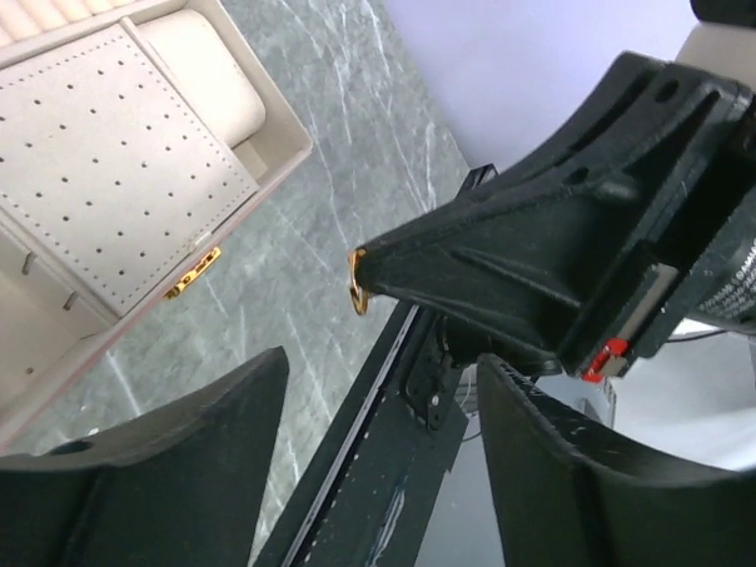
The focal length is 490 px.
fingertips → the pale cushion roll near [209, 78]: 199 millimeters
